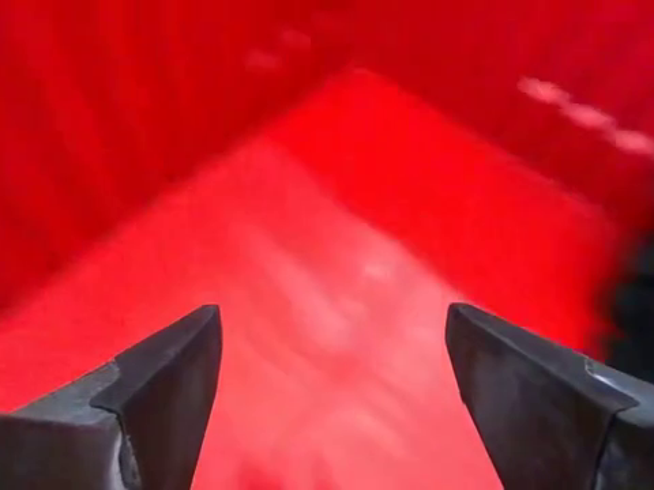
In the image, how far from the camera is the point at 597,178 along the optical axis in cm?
34.6

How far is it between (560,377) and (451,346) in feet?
0.12

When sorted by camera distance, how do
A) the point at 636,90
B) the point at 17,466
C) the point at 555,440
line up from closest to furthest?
the point at 17,466 < the point at 555,440 < the point at 636,90

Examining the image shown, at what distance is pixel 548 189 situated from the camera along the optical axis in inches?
14.39

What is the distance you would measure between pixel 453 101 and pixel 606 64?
0.11 m

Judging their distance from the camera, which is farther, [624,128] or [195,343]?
[624,128]

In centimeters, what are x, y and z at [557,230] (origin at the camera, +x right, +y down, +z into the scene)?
(17.3, -1.1, 34.6)

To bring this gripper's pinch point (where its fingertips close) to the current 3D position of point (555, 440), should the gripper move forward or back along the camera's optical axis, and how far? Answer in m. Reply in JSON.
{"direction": "back", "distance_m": 0.039}

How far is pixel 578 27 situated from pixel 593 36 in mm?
10

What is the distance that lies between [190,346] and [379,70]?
378 millimetres

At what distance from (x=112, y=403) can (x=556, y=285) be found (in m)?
0.33

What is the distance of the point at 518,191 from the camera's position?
362 millimetres

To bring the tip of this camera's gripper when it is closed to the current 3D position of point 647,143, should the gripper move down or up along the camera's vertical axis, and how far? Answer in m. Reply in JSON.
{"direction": "up", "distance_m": 0.088}

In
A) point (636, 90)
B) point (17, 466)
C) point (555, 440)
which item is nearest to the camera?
point (17, 466)

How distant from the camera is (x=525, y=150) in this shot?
370 mm

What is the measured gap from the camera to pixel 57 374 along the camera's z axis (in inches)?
9.96

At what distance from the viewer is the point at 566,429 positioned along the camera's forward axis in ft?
0.23

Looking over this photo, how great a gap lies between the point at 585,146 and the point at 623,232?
74 millimetres

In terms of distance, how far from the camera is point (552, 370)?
0.07 m

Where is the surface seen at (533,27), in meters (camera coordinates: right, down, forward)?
(0.139, -0.147, 0.310)

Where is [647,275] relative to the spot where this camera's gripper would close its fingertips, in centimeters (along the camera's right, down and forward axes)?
(21.1, 0.0, 19.8)

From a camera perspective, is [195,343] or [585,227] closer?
[195,343]

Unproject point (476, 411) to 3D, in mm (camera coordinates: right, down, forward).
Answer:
(31, 35, 94)

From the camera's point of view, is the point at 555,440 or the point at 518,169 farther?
the point at 518,169

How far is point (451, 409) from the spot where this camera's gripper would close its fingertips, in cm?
19.3

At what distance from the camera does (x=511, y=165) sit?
14.80 inches

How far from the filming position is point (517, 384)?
0.264 ft
